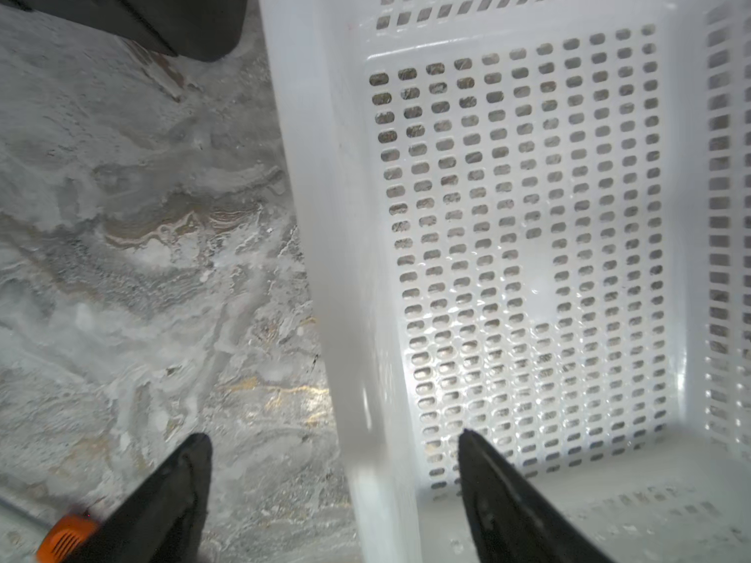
Check the distance from my fingertips to the white perforated basket seen at (551, 151). -> ~19.7 centimetres
